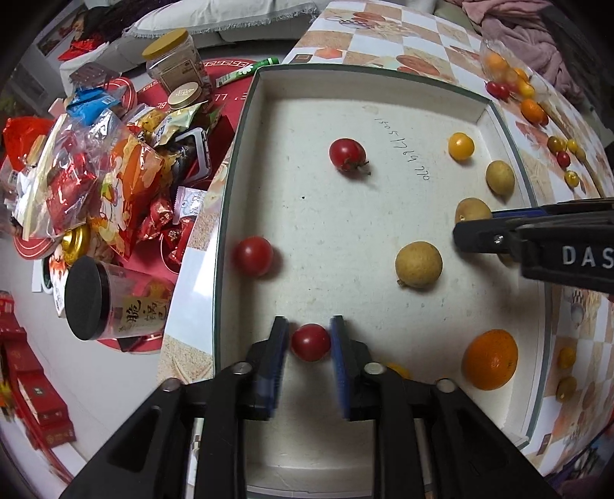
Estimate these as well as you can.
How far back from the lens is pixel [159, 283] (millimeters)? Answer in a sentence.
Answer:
The range from the camera to pixel [159, 283] is 315 mm.
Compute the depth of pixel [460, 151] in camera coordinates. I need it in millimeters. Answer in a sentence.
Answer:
Pixel [460, 151] is at a depth of 138 mm.
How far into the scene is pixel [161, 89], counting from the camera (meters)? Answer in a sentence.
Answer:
Along the camera's viewing axis, pixel [161, 89] is 0.449 m out.
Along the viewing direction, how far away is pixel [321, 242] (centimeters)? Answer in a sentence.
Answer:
Pixel [321, 242] has a depth from the camera of 13.9 cm.
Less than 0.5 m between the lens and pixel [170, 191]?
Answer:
Yes.
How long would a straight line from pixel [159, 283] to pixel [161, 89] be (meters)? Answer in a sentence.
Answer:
Taking depth into account, pixel [159, 283] and pixel [161, 89] are 0.586 m apart.
